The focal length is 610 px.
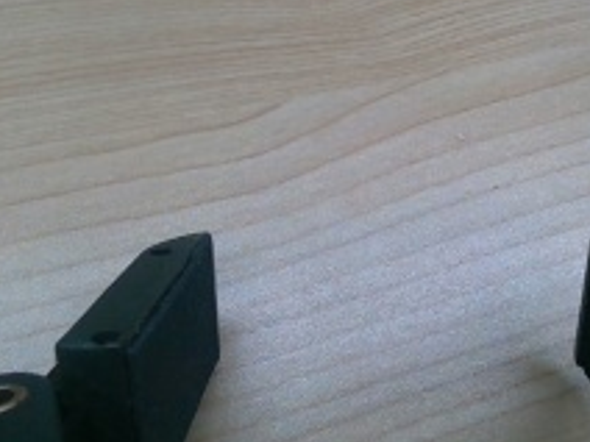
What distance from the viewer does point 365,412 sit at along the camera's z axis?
0.104m

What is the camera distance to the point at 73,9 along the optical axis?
0.158 metres

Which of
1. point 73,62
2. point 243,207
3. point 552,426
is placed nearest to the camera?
point 552,426

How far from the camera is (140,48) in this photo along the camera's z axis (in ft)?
0.496

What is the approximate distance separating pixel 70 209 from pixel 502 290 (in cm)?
8.8

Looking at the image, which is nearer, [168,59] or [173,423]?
[173,423]

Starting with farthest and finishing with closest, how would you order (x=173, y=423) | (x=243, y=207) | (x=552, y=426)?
(x=243, y=207), (x=552, y=426), (x=173, y=423)

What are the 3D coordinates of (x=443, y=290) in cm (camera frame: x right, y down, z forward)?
(2.9, 1.4, 11.6)

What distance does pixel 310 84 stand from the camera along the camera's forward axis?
0.475 ft

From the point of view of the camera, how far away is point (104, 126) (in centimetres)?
13.8

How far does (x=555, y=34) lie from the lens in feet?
0.507

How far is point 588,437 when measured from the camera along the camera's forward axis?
0.330 feet

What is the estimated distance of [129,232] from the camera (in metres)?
0.124

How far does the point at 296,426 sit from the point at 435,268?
1.63 inches

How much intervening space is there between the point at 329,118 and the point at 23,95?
0.070 meters

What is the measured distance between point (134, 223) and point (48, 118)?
35 mm

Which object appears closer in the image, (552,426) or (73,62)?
(552,426)

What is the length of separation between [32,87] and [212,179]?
50 millimetres

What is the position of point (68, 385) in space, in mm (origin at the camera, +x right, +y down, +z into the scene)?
(-24, 17, 65)

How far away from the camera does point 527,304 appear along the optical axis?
0.114 meters

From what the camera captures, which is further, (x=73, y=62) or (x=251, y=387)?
(x=73, y=62)

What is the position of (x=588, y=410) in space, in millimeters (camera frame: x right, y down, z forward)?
(53, 34, 103)

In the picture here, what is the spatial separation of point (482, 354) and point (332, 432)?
3.1 cm
